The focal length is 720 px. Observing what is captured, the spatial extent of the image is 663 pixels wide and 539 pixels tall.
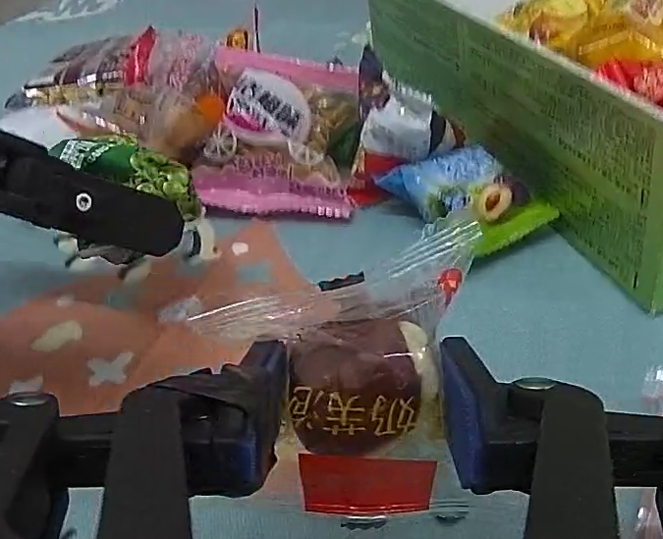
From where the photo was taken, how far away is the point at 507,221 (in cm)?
26.2

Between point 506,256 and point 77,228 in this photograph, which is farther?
point 506,256

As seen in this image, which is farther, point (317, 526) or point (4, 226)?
point (4, 226)

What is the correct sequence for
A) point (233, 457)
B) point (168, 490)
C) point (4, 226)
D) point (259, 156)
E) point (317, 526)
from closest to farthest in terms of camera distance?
point (168, 490), point (233, 457), point (317, 526), point (259, 156), point (4, 226)

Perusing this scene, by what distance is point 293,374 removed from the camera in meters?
0.126

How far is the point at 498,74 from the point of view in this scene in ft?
0.910

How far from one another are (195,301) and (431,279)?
0.481ft

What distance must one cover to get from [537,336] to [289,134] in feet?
0.442

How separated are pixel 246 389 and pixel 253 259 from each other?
180 millimetres

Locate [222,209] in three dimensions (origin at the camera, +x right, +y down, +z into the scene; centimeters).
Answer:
(-4.7, -2.6, 31.5)

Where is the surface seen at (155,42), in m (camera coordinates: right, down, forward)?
(-0.099, -0.124, 0.383)

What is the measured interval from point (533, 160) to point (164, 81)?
0.188 meters

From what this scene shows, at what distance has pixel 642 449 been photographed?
8.4 cm

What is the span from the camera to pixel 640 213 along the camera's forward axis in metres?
0.213

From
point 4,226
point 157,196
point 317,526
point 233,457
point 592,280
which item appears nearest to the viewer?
point 233,457

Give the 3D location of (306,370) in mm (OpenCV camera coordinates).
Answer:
(-4, 18, 127)

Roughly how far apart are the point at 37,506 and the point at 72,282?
220mm

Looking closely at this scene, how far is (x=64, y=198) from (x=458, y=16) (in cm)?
19.7

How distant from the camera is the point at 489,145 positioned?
12.24 inches

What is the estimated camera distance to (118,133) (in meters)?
0.309

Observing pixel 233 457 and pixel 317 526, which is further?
pixel 317 526

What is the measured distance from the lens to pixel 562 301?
9.30 inches

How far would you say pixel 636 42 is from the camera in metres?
0.256
